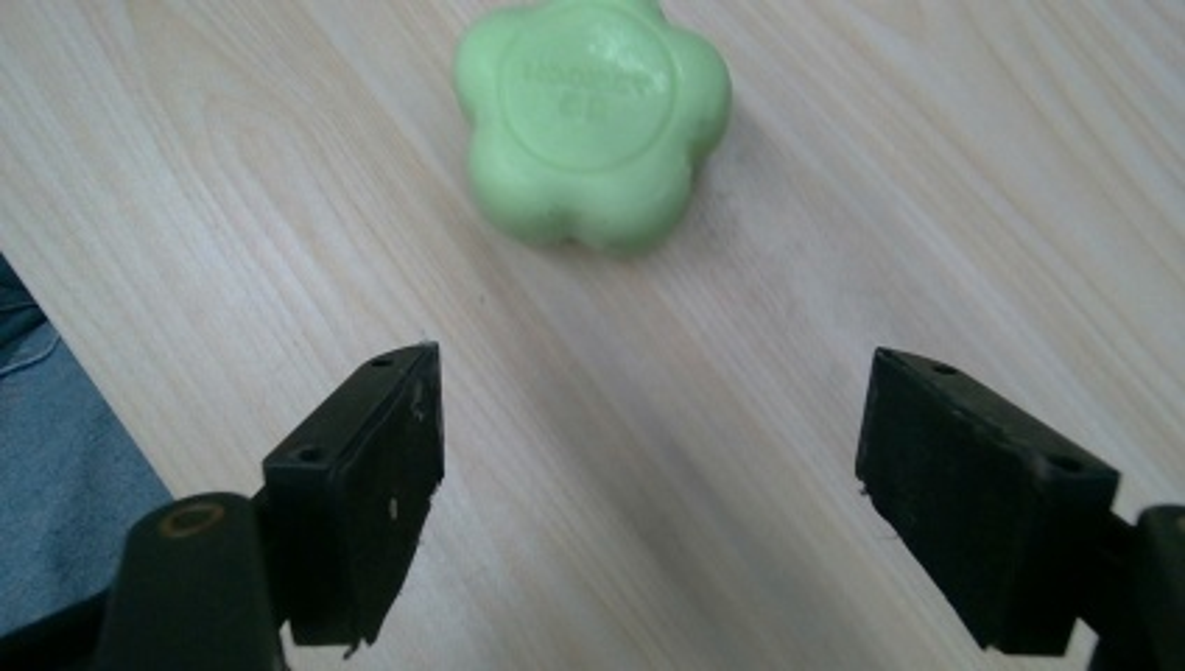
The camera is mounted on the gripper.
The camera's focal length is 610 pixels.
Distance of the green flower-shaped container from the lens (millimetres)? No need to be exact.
129
